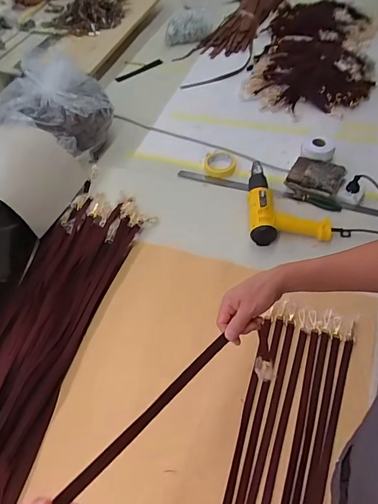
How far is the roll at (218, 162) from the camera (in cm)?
121.6
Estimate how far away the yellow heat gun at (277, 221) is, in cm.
104.0
